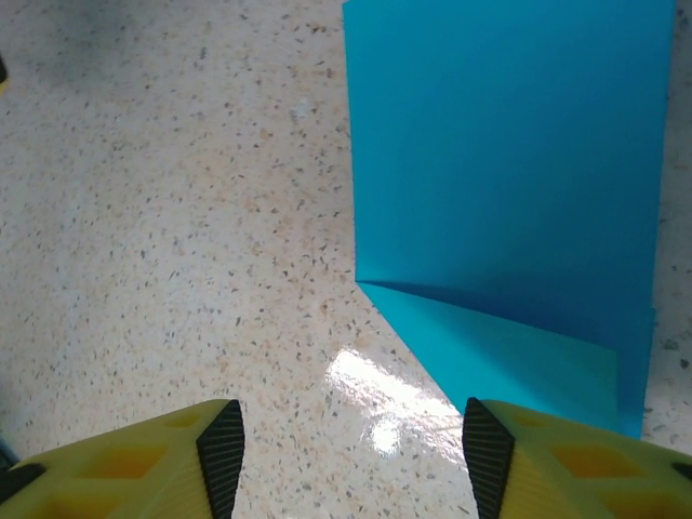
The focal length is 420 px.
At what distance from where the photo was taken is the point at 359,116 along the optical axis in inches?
6.13

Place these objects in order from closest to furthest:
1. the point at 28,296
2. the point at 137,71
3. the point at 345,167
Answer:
1. the point at 345,167
2. the point at 137,71
3. the point at 28,296

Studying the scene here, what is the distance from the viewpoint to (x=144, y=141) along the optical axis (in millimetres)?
218

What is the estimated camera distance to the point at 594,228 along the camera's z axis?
115mm

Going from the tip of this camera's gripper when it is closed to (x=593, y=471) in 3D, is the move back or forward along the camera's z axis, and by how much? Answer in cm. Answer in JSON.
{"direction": "back", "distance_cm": 2.3}

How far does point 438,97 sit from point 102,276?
8.28 inches

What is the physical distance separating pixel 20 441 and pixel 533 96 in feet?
1.264

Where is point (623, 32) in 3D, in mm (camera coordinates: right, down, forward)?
(74, -62, 113)

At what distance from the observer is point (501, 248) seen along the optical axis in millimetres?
128

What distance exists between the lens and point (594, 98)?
0.377ft

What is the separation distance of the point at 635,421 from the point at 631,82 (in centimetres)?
9.2

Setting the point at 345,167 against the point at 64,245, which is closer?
the point at 345,167

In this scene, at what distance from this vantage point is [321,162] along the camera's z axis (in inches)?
6.57

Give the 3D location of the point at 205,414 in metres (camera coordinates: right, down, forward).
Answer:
(-0.027, 0.029, 0.081)

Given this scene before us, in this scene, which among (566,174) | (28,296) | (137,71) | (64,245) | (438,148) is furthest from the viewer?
(28,296)

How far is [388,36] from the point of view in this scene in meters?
0.150

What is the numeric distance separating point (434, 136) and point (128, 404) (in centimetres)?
21.9

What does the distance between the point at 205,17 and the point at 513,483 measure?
0.706 feet

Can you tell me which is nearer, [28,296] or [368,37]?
[368,37]

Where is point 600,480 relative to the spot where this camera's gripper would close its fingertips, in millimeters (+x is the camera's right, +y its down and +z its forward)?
(34, -4, -34)

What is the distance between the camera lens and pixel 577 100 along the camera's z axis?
0.116 metres

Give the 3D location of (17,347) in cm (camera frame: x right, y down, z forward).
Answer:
(-23.4, 5.9, 29.7)

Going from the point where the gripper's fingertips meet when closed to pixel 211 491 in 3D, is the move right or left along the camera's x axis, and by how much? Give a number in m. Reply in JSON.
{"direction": "left", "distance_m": 0.026}

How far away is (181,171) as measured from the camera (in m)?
0.206

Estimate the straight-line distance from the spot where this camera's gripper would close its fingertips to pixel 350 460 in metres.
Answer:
0.087

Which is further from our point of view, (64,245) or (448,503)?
(64,245)

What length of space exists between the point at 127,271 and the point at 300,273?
0.116 m
